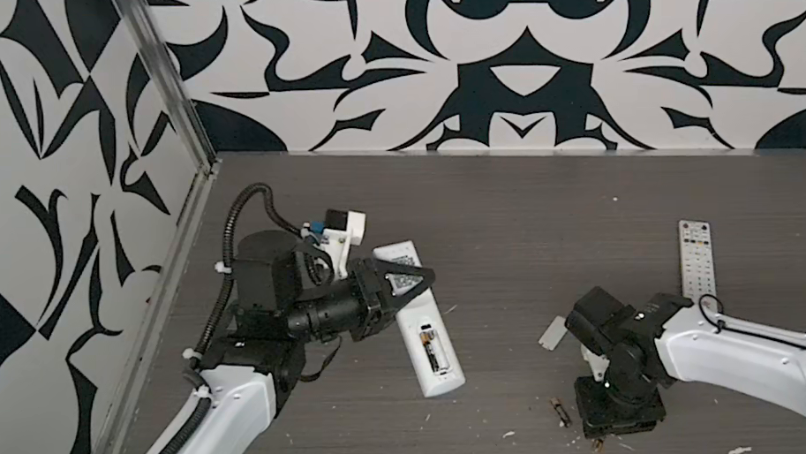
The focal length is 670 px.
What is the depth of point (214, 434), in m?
0.52
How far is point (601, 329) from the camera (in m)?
0.73
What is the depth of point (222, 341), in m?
0.64
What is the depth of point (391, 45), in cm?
110.9
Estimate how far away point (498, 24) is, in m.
1.07
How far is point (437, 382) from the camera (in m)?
0.73
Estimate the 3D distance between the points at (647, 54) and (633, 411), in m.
0.61
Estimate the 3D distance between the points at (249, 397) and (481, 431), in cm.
40.5
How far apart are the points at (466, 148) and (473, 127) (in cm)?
6.1
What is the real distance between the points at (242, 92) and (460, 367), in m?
0.71
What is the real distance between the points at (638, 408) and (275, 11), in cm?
79.7
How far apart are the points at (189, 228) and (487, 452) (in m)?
0.68
